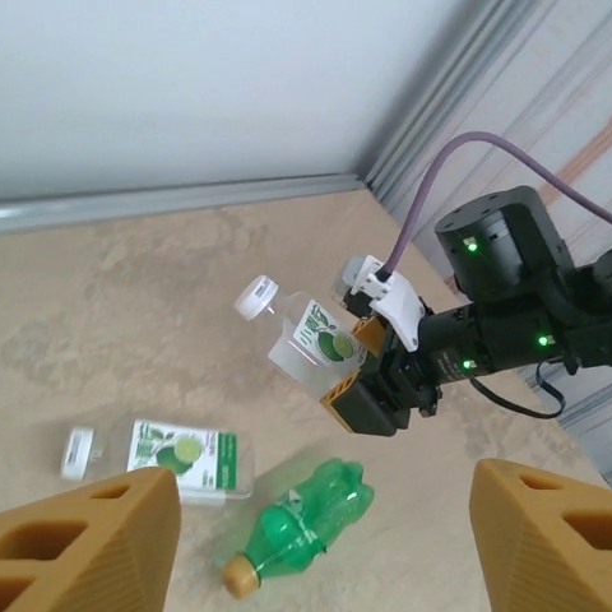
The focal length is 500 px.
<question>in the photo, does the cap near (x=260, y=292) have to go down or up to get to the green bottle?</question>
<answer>Down</answer>
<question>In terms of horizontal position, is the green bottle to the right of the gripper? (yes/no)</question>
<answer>No</answer>
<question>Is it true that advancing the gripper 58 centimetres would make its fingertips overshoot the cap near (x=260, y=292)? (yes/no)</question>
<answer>Yes</answer>
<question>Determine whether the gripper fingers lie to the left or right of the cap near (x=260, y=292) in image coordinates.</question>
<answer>Right</answer>
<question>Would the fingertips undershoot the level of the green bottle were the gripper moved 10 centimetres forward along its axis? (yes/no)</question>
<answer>Yes</answer>
